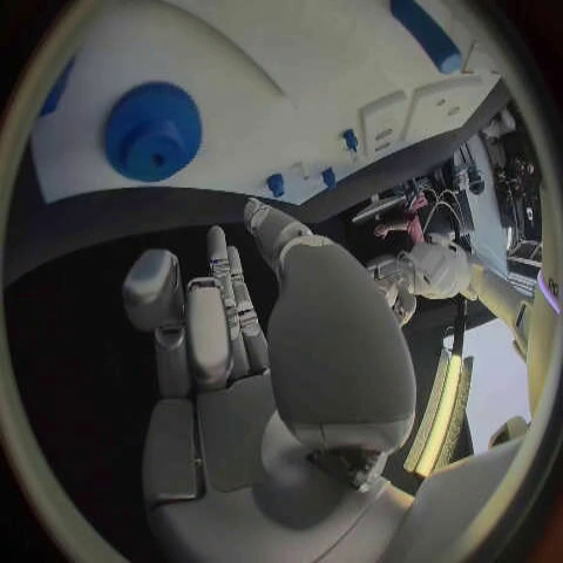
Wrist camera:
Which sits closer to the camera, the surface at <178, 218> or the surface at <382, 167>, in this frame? the surface at <178, 218>
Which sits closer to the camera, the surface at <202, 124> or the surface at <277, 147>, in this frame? the surface at <202, 124>
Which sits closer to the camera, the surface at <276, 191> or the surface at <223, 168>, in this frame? the surface at <223, 168>
